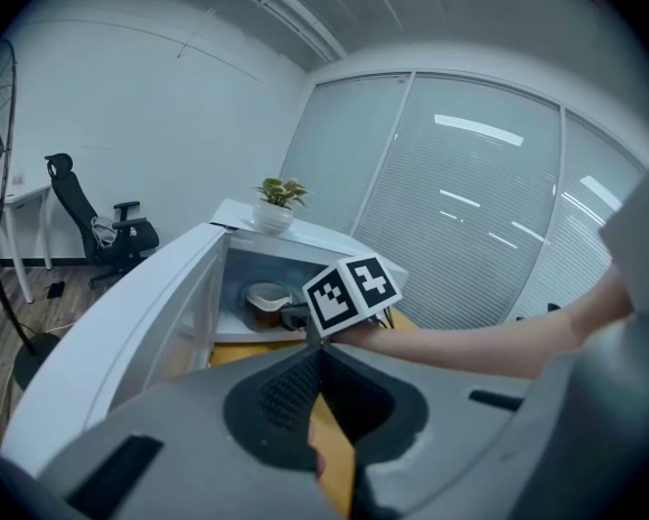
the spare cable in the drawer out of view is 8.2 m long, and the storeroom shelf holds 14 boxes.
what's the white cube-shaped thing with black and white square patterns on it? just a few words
a cube with fiducial markers
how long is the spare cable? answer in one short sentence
the spare cable is 8.2 m long.
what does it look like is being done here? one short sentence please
someone seems to be reaching a hand-held gripper toward a container inside a white cabinet or compartment.
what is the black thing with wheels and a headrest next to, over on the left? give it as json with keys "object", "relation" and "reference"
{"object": "black office chair", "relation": "next to", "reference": "white desk"}
Is the distance from the camera to the surface at x=350, y=368 greater than the distance to the surface at x=350, y=263? Return a boolean.
False
